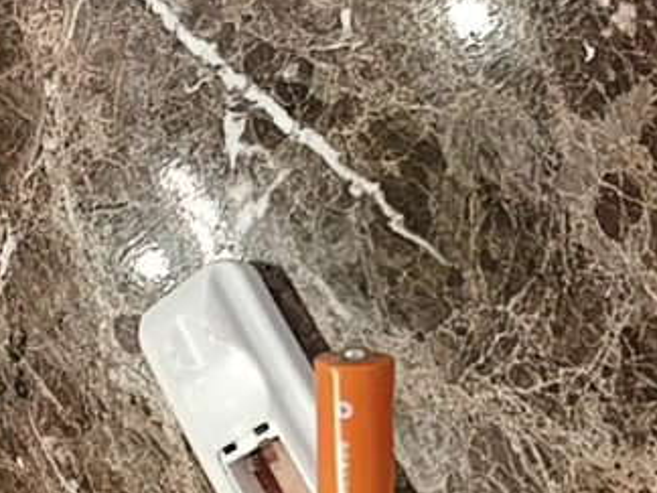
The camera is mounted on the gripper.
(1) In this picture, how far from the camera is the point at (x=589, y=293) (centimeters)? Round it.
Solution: 19
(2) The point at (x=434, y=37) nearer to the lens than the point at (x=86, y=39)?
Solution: Yes.
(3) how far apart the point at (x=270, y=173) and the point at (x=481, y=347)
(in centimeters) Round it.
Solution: 9
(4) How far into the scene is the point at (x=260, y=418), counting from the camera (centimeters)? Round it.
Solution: 20
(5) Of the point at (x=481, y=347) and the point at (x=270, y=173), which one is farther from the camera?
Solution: point at (x=270, y=173)
